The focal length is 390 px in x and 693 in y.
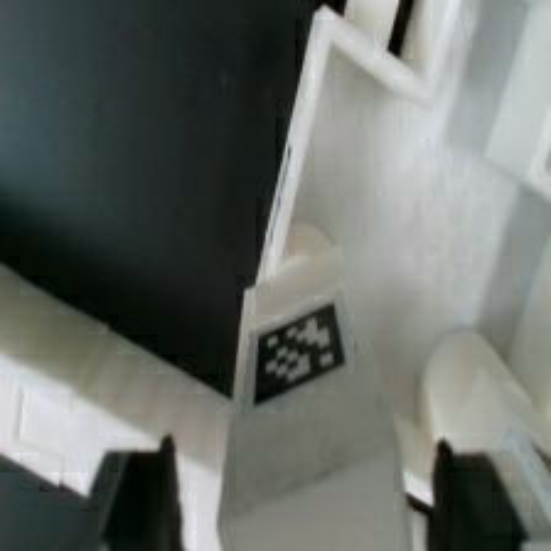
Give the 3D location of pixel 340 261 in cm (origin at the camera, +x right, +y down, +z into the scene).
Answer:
(1.8, -0.1, 11.3)

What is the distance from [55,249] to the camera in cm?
14.6

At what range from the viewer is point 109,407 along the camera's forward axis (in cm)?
13.3

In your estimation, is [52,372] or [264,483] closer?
[264,483]

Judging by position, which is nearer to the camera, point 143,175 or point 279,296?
point 279,296

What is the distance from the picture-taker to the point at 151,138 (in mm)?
140

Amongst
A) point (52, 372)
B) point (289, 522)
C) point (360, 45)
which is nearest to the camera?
point (289, 522)

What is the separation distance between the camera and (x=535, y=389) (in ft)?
0.456

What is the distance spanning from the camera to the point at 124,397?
138 millimetres

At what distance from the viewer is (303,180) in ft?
0.462

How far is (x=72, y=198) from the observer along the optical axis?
0.143 meters

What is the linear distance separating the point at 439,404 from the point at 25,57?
161mm

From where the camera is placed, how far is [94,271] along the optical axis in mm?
148

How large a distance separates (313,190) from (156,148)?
5.7 centimetres

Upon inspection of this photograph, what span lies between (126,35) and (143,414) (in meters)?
0.074

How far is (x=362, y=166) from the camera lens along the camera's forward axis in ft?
0.460

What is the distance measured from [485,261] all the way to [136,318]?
134mm

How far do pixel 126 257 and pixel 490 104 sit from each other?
0.445 ft

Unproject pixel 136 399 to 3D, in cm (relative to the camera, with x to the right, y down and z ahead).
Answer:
(-5.1, 2.6, 14.0)

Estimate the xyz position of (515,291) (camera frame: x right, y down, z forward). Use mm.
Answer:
(90, 4, 149)

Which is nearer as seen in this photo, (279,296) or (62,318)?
(279,296)

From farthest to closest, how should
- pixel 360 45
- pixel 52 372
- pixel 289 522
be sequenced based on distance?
1. pixel 52 372
2. pixel 360 45
3. pixel 289 522

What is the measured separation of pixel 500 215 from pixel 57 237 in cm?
16.4
